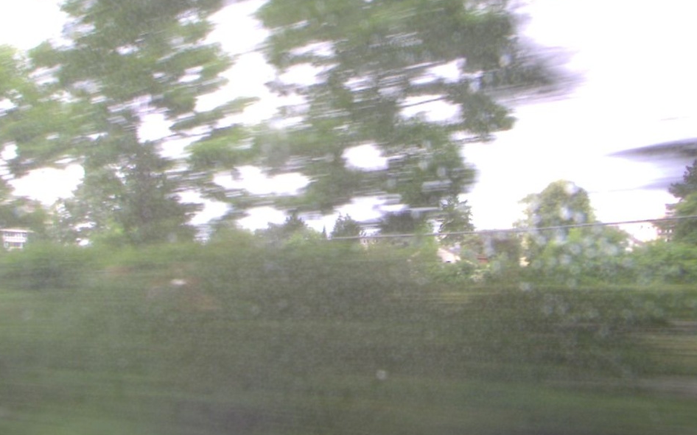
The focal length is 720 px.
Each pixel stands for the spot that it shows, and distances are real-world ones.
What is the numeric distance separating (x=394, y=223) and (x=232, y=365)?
37.5ft

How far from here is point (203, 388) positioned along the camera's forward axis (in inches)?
137

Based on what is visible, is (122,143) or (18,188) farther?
(18,188)

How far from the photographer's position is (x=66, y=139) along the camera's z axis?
18.3 metres

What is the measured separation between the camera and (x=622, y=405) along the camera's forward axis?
335cm

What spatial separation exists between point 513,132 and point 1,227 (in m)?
23.0

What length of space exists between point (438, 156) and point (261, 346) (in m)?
1.13

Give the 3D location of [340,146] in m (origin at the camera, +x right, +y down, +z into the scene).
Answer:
(-0.14, -1.23, 13.66)

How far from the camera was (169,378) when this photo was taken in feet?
11.8

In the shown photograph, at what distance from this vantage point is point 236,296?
4040 mm

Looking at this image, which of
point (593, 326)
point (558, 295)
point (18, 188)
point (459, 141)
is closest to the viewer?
point (459, 141)

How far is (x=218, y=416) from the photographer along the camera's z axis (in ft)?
12.2

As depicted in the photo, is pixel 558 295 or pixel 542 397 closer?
pixel 542 397

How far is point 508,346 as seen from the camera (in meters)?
3.11

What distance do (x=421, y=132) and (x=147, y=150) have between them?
17.1m

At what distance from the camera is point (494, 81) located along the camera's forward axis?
9.27 feet

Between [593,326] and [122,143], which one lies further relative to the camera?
[122,143]

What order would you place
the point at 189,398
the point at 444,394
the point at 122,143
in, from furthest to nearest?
1. the point at 122,143
2. the point at 189,398
3. the point at 444,394

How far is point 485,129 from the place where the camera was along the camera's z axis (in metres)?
2.73

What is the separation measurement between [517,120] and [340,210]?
1585cm

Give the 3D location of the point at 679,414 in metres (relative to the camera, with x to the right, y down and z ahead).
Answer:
(1.43, 0.82, 3.03)

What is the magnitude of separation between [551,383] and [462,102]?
1121 millimetres

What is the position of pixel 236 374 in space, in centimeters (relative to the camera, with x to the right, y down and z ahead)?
(-54, 73, 344)
